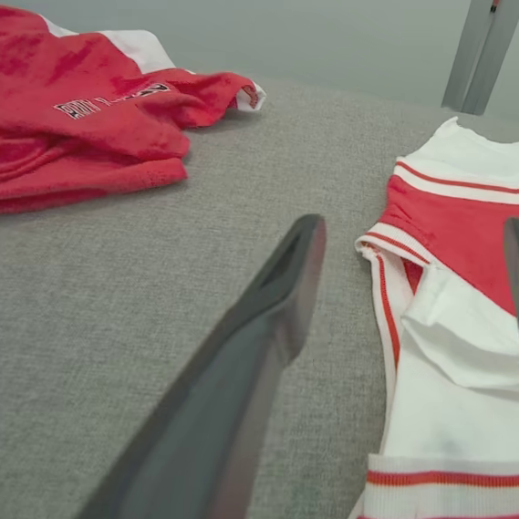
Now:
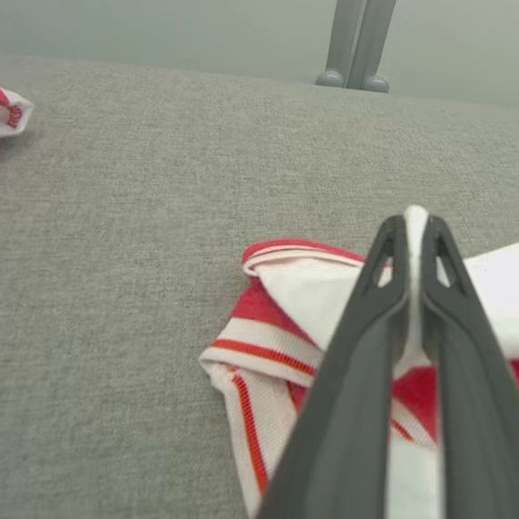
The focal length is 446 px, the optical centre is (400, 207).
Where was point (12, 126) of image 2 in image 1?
[252, 106]
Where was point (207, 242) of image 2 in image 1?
[365, 185]
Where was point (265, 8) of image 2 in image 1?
[399, 55]
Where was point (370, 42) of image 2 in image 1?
[482, 86]
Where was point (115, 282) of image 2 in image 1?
[312, 195]
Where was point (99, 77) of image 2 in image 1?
[294, 87]
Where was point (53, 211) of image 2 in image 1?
[275, 155]
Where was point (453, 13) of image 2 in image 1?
out of view
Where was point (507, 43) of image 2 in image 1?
out of view
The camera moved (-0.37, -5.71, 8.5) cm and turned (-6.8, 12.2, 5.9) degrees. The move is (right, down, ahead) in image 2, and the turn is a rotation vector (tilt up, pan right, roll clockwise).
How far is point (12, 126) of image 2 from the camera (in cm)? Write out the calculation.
Same point in image 1: (252, 106)
Lens distortion: too large to triangulate
Estimated depth ~ 19.6 cm
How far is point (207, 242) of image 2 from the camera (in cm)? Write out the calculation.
Same point in image 1: (365, 185)
Lens distortion: small
Corrected for the turn = (365, 185) rotated by (6.8, -12.2, -5.9) degrees = (260, 138)
Parallax in y = 138 - 242 = -104 px
Pixels from centre = 138 - 207 = -69 px
Depth = (focal length * move down - pixels from centre * move ahead) / parallax = (446 * (-5.71) - (-69) * 8.5) / (-104) = (-2546.66 - (-586.5)) / (-104) = -1960.16 / (-104) = 18.8 cm
